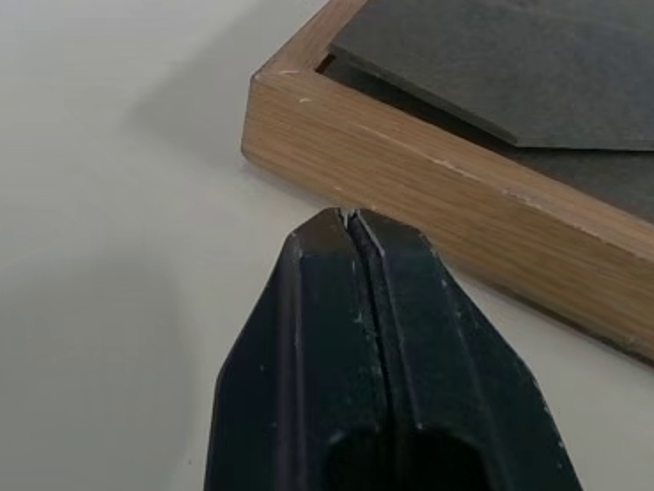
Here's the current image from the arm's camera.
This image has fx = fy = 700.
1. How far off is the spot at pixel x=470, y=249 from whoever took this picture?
I'd estimate 0.133 metres.
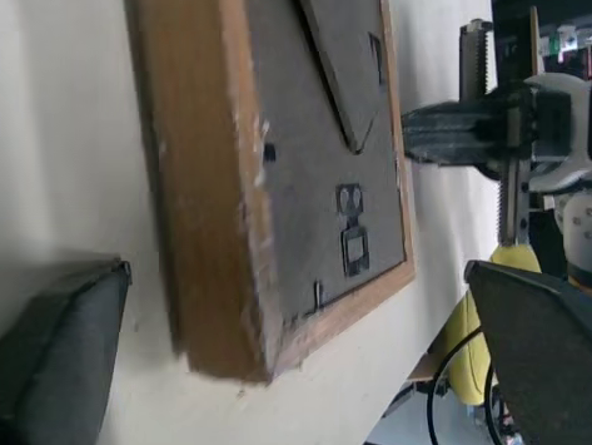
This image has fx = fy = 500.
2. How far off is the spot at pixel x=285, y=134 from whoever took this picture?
I'd estimate 0.119 metres.
